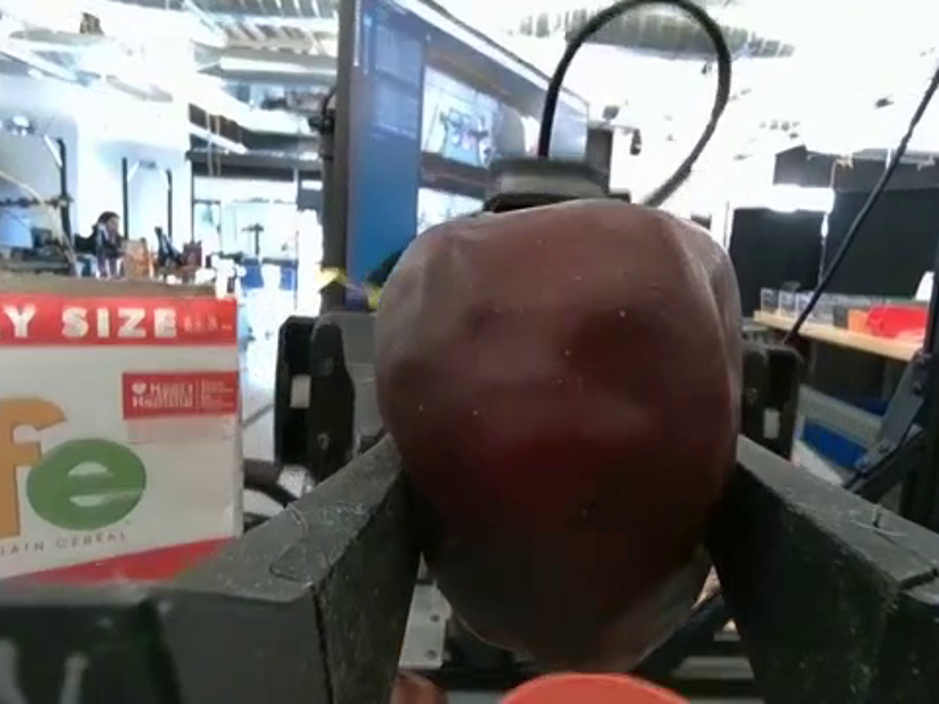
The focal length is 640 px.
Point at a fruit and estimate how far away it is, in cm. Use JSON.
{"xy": [562, 313], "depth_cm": 8.3}
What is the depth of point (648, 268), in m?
0.083
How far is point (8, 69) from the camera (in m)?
4.081
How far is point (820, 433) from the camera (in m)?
2.396
